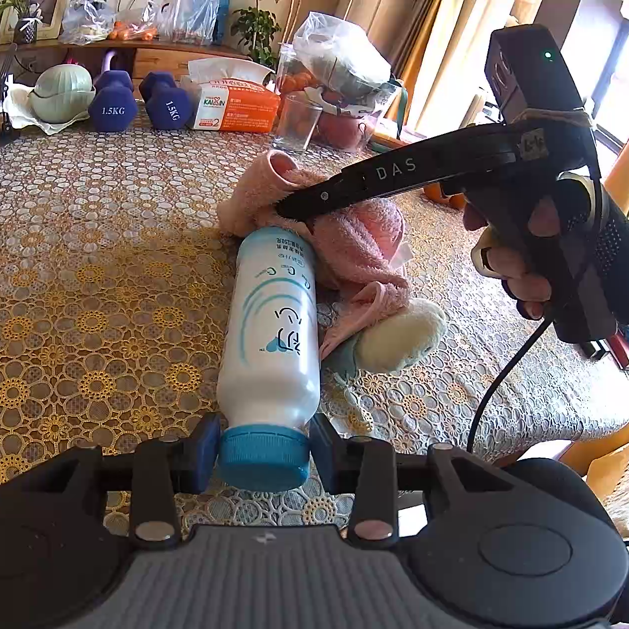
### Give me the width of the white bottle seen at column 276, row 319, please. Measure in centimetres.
roughly 4.2 cm

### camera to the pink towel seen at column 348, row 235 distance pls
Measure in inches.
The pink towel seen at column 348, row 235 sits about 8.2 in away.

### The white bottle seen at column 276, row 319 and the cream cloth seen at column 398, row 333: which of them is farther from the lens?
It would be the cream cloth.

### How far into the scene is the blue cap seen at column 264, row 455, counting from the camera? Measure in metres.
That's 0.119 m.

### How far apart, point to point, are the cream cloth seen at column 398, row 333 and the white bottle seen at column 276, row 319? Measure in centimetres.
Approximately 7.2 cm.

